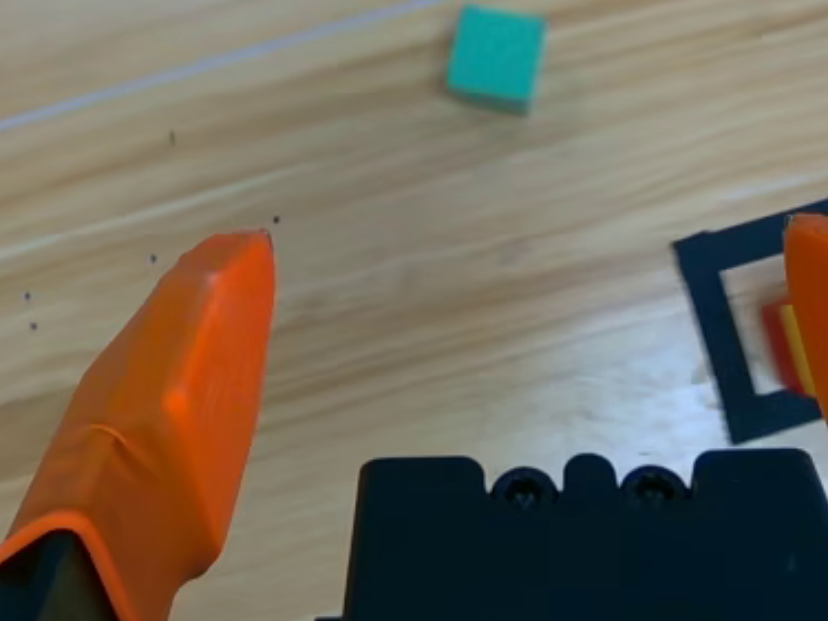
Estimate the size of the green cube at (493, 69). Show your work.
True size ≈ 4.3 cm
Endpoints: (487, 104), (504, 12)
Size in the image = √((504 − 487)² + (104 − 12)²) = 94 px
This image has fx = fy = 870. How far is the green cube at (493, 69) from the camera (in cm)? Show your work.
Depth = focal length × true size / size in the image = 870 × 4.3 / 94 = 39.8 cm
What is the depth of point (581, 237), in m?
0.43
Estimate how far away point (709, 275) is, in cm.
43.0
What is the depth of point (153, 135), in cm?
45.2
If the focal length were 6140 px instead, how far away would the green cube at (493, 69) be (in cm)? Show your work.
Depth = focal length × true size / size in the image = 6140 × 4.3 / 94 = 280.9 cm
